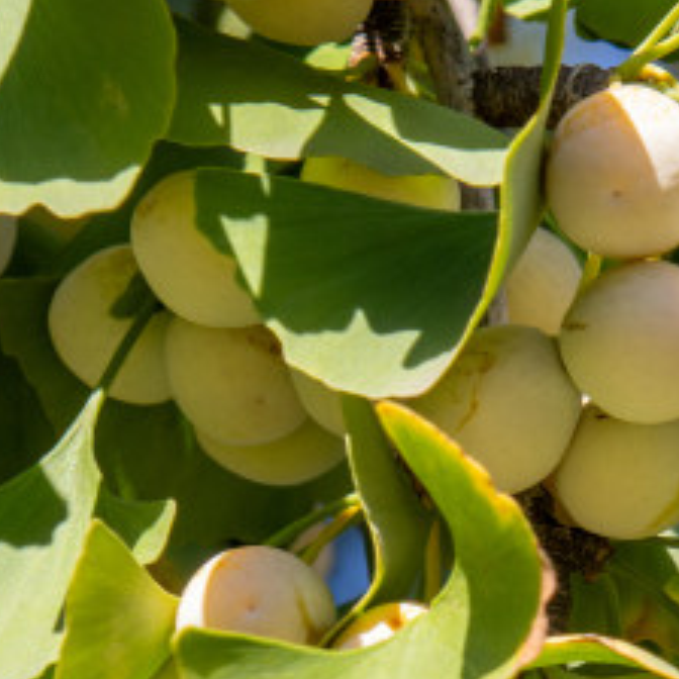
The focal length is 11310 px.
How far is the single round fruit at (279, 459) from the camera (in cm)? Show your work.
Endpoints: (210, 461), (344, 441)
Real span ≈ 2.1 cm
Apparent span = √((344 − 210)² + (461 − 441)²) = 135 px
Depth = focal length × real span ÷ apparent span = 11310 × 2.1 ÷ 135 = 175.9 cm
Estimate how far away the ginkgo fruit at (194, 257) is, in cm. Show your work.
Endpoints: (161, 180), (232, 330)
Real span ≈ 2.5 cm
Apparent span = √((232 − 161)² + (330 − 180)²) = 166 px
Depth = focal length × real span ÷ apparent span = 11310 × 2.5 ÷ 166 = 170.3 cm
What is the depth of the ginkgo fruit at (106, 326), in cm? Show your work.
Endpoints: (122, 246), (123, 404)
Real span ≈ 2.4 cm
Apparent span = √((123 − 122)² + (404 − 246)²) = 158 px
Depth = focal length × real span ÷ apparent span = 11310 × 2.4 ÷ 158 = 171.8 cm
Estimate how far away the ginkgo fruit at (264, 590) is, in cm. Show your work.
Endpoints: (179, 599), (335, 618)
Real span ≈ 2.4 cm
Apparent span = √((335 − 179)² + (618 − 599)²) = 157 px
Depth = focal length × real span ÷ apparent span = 11310 × 2.4 ÷ 157 = 172.9 cm
